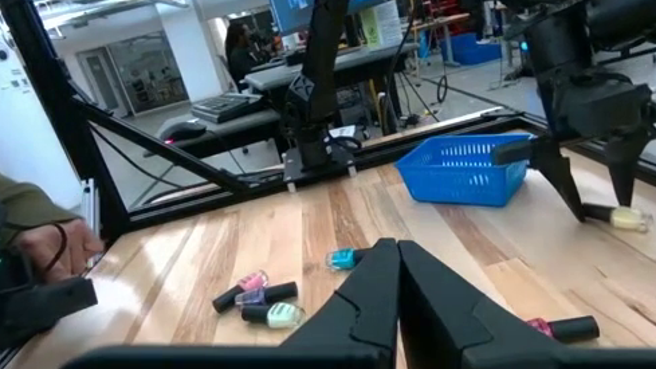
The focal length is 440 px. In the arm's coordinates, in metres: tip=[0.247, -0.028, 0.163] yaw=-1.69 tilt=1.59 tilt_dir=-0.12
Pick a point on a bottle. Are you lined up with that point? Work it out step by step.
Bottle: pixel (624, 219)
Going straight down, the gripper lands: below the image
Offset right in the image ≈ 0.212 m
Offset up in the image ≈ 0.283 m
Image right, in the arm's axes = (cos(yaw), sin(yaw)) = (cos(-1.69), sin(-1.69)) = (-0.119, -0.993)
Image up, in the arm's axes = (-sin(yaw), cos(yaw)) = (0.993, -0.119)
Move = offset right × image right + offset up × image up = 0.212 × (-0.119, -0.993) + 0.283 × (0.993, -0.119) = (0.256, -0.244) m
Goal = tip + move = (0.247, -0.028) + (0.256, -0.244) = (0.503, -0.272) m
Length of the move = √(0.256² + (-0.244)²) = 0.354 m
Lined up (within 0.02 m)? 0.354 ≥ 0.02, so no
